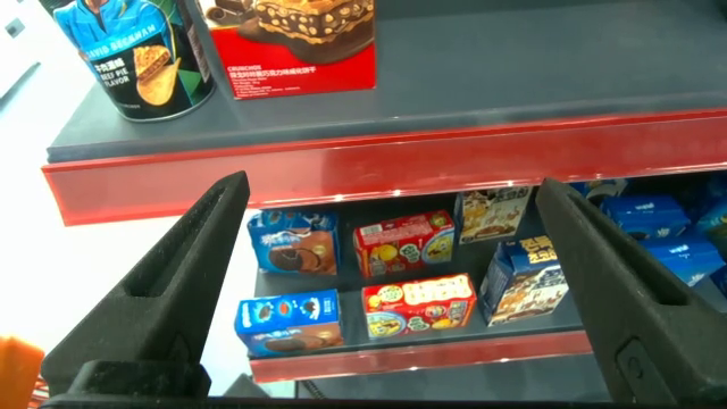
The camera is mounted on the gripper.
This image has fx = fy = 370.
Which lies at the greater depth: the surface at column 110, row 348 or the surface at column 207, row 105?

The surface at column 207, row 105.

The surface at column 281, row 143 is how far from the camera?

8.8 in.

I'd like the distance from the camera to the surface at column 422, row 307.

18.3 in.

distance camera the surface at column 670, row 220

19.2 in.

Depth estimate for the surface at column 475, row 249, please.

23.7 in.

